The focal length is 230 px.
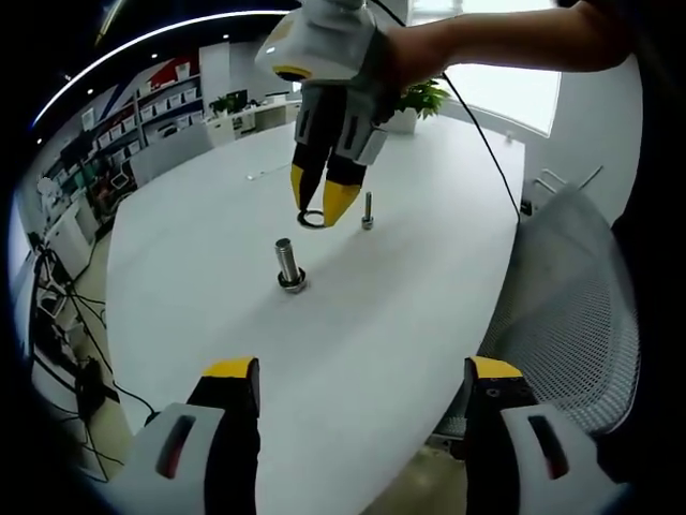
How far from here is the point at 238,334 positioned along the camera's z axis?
0.22 m

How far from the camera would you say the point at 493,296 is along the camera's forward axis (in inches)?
10.44

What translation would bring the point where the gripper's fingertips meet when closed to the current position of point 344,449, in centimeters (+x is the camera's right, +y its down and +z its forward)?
(-1.1, 10.0, 3.0)

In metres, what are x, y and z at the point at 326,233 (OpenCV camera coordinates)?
(-0.043, -0.045, 0.349)

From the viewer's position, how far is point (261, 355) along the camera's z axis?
20.6cm

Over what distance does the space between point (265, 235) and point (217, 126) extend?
7.094 ft

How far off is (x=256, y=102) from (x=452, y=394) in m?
3.72

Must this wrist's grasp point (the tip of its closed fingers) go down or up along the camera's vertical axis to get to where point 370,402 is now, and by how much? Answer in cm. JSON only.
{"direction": "down", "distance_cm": 6.8}

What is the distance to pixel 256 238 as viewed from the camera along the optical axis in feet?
1.11

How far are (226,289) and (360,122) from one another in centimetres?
25.2

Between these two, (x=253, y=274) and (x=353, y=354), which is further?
(x=253, y=274)

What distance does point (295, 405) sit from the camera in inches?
6.80

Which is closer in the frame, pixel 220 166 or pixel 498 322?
pixel 498 322

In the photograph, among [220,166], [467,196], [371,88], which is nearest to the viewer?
[371,88]

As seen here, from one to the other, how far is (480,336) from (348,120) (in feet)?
0.84

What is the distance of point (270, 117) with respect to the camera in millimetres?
2539

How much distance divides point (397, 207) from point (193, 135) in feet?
3.36

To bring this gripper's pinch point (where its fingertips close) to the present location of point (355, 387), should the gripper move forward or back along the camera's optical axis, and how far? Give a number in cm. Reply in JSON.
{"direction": "forward", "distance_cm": 7.3}

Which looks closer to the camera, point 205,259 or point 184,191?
point 205,259

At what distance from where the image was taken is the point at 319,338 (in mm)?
224

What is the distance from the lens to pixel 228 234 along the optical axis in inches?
13.70

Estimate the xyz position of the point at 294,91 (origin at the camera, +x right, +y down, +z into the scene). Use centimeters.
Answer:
(-108.2, -309.9, 316.0)

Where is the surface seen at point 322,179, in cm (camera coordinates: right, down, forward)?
(-7.2, -18.7, 48.5)

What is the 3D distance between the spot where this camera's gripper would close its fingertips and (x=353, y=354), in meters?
0.10

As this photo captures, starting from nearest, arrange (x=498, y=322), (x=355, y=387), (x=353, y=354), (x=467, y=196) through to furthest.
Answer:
(x=355, y=387) < (x=353, y=354) < (x=498, y=322) < (x=467, y=196)

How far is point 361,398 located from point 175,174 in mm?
965

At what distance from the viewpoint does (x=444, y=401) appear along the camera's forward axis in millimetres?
175
